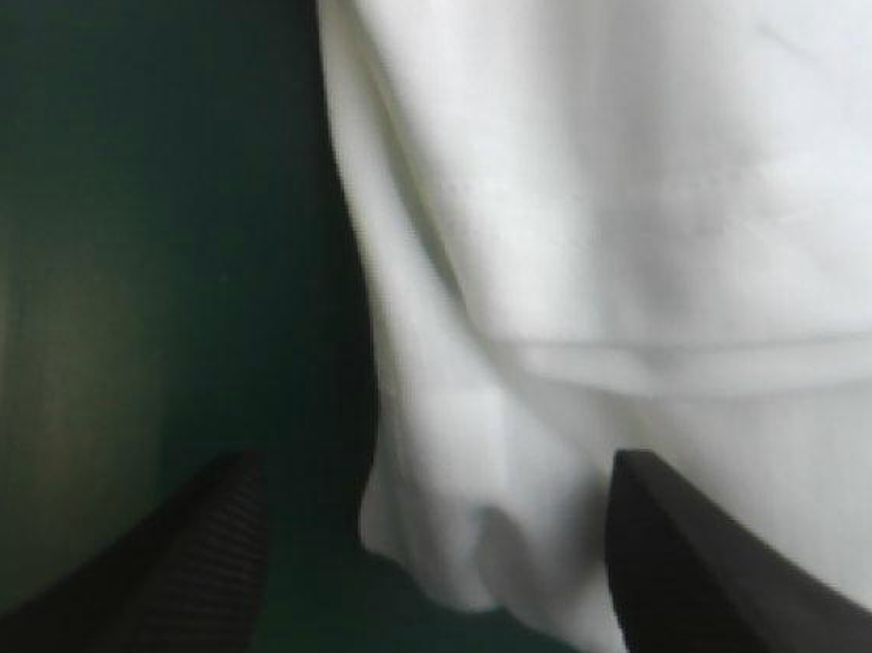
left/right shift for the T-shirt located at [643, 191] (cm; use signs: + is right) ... 2.7
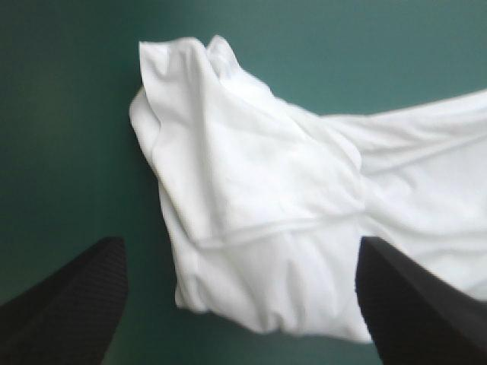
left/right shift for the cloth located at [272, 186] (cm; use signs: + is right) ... 2.6
